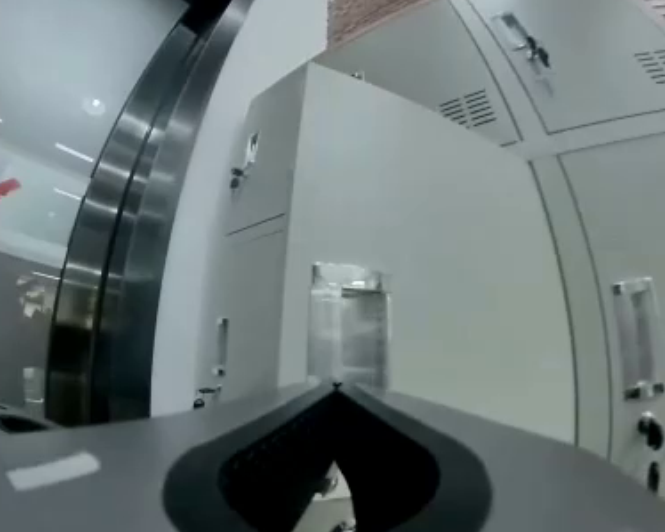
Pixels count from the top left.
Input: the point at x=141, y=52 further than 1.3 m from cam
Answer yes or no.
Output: No.
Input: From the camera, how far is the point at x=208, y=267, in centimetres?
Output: 56.0 cm.
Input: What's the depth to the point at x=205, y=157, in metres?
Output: 0.582 m.
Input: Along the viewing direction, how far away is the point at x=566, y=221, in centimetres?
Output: 21.0 cm.
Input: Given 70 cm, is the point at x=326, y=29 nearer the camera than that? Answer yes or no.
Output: No.
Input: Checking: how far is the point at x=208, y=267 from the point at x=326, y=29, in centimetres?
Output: 153.9 cm.
